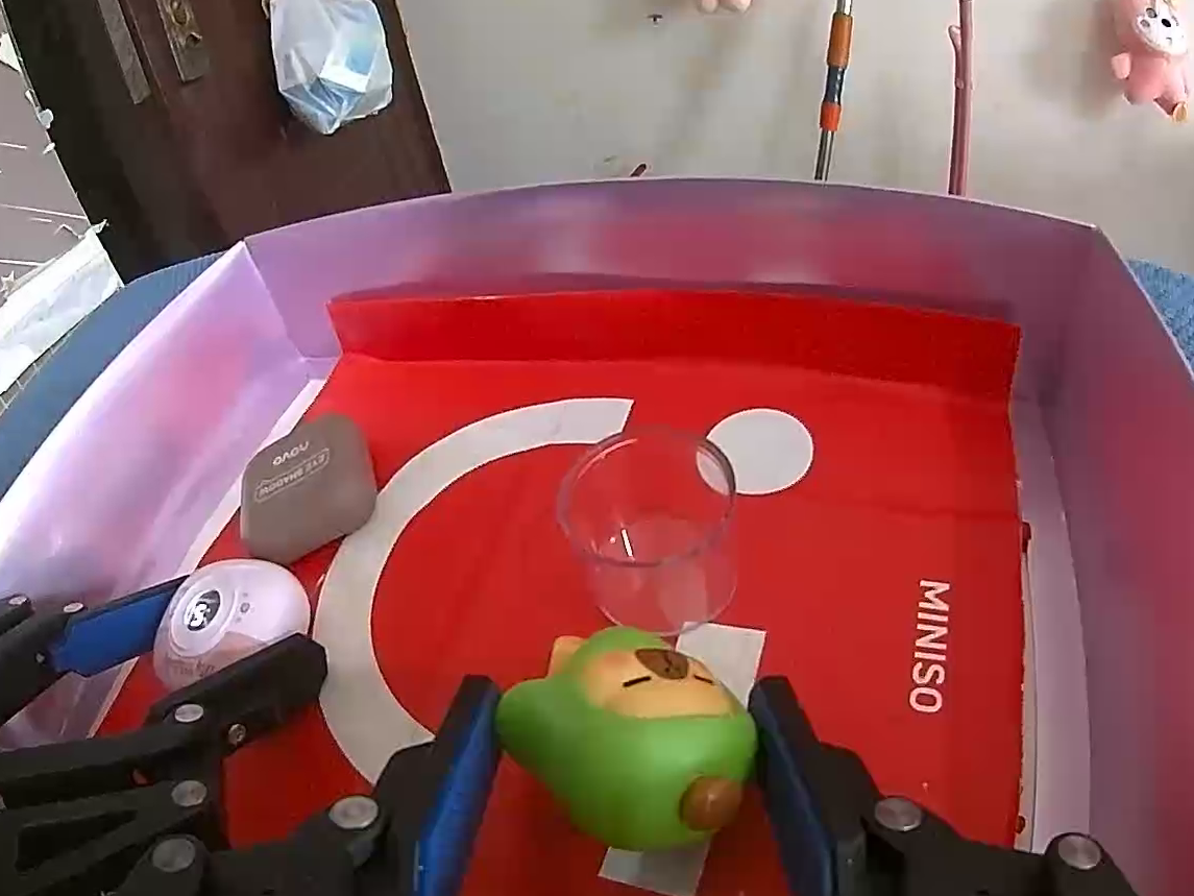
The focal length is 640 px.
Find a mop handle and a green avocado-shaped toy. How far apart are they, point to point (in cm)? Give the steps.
Mop handle: pixel (837, 20), depth ≈ 71.9 cm
Green avocado-shaped toy: pixel (629, 730), depth ≈ 9.8 cm
Offset across the image ≈ 89.2 cm
Depth offset = 71.9 - 9.8 = 62.1 cm
Total distance = √(offset across the image² + depth offset²) = √(89.2² + 62.1²) = 108.7 cm
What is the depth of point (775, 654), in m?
0.14
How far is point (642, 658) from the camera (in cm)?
10.7
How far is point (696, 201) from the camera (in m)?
0.17
